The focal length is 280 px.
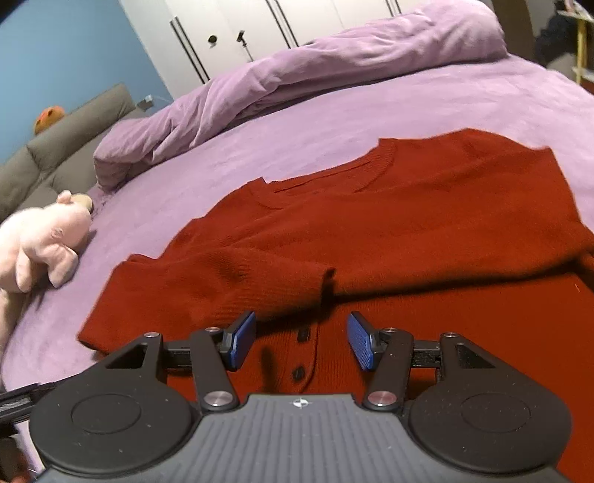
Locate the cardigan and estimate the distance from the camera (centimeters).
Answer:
[389, 231], 21.4 centimeters

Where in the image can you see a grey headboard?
(62,137)

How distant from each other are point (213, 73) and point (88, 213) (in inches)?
72.46

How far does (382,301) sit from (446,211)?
9.9 centimetres

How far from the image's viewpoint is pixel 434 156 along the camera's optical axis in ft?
0.842

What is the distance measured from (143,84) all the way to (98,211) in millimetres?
1605

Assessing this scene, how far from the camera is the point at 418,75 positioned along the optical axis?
51.8 cm

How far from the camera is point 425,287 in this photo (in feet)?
0.535

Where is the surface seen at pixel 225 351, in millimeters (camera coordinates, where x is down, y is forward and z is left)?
(35, 90, 26)

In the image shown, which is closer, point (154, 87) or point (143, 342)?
point (143, 342)

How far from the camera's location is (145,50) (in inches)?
66.56

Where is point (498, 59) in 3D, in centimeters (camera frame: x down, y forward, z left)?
(-53.1, 46.9, -54.7)

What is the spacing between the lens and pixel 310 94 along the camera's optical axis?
2.308 ft

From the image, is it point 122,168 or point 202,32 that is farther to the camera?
point 202,32

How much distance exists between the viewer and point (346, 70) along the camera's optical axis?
60.2cm

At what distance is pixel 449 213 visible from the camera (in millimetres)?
200

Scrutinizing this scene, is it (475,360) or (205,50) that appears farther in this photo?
(205,50)

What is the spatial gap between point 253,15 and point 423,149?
2.060 meters

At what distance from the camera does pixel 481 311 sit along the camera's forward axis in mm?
134
